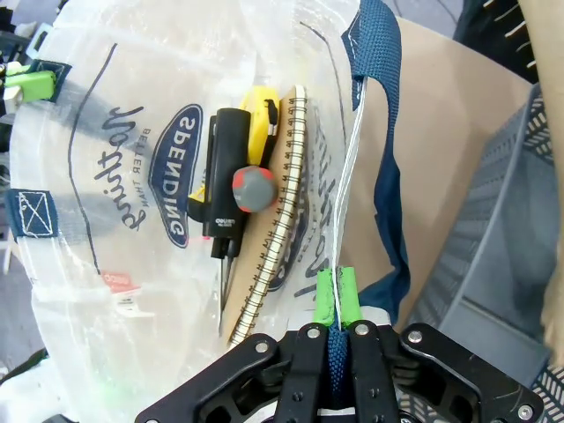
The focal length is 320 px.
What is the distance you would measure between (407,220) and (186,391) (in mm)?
325

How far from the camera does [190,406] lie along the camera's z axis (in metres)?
0.071

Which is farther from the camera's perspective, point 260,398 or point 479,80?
point 479,80

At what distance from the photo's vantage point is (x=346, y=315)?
11.3 cm

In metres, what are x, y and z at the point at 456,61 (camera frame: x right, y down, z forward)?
(0.226, -0.204, 0.339)

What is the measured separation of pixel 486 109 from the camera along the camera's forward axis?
1.108 feet

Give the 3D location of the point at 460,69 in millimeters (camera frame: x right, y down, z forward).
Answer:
(231, -193, 339)

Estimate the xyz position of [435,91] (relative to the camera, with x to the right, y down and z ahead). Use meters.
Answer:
(0.190, -0.157, 0.344)

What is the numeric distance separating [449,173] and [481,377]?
328 millimetres

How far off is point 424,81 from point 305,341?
36.5 cm

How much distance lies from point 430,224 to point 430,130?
0.368ft

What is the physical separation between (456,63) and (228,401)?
43.5cm

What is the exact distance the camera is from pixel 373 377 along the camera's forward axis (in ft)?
0.249

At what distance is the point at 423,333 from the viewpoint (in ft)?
0.303

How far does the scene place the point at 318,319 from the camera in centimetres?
11.2

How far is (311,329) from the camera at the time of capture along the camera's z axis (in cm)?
10.2

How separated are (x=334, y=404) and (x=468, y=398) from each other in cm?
4.4

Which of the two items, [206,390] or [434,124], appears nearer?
[206,390]

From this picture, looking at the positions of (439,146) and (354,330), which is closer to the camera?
(354,330)

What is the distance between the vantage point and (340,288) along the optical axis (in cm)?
12.7

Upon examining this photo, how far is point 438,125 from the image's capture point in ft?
1.134
